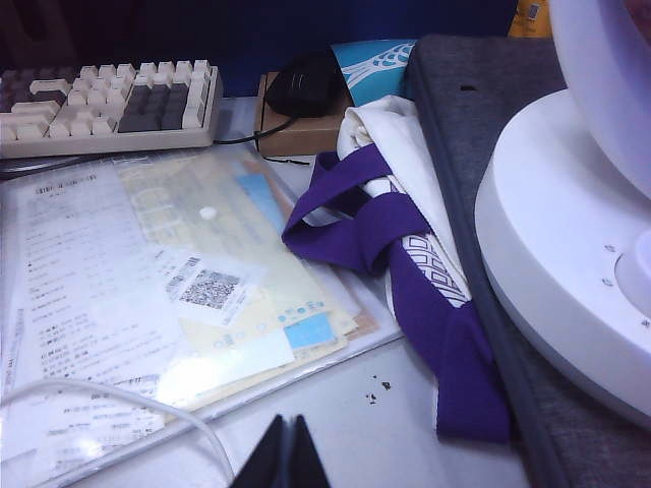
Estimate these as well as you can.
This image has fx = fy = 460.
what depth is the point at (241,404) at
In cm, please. It's about 23.6 cm away.
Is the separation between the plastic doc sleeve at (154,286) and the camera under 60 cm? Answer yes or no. yes
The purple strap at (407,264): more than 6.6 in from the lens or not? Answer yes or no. yes
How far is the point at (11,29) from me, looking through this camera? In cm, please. Approximately 48.5 cm.
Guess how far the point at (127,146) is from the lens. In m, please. Maybe 0.434 m.
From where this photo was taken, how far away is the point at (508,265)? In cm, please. Its depth is about 20.3 cm.
